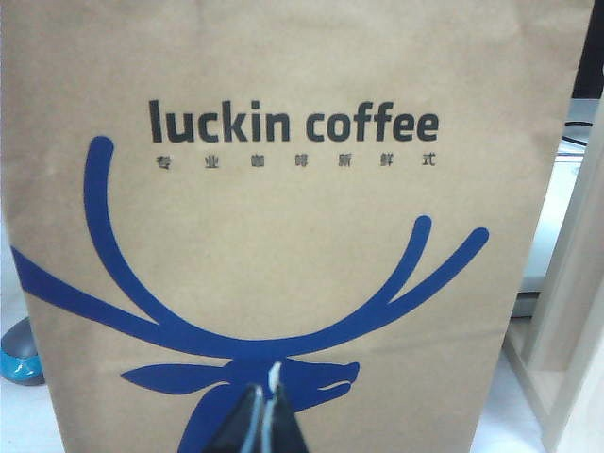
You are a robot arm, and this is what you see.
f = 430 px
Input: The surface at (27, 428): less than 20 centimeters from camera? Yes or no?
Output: no
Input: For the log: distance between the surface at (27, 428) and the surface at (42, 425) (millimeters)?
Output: That's roughly 9 millimeters.
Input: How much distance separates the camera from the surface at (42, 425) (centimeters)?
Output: The surface at (42, 425) sits about 28.0 centimeters away.
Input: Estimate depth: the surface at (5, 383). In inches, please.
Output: Depth: 12.3 inches.
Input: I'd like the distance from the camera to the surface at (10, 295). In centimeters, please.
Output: Somewhere near 41.2 centimeters.
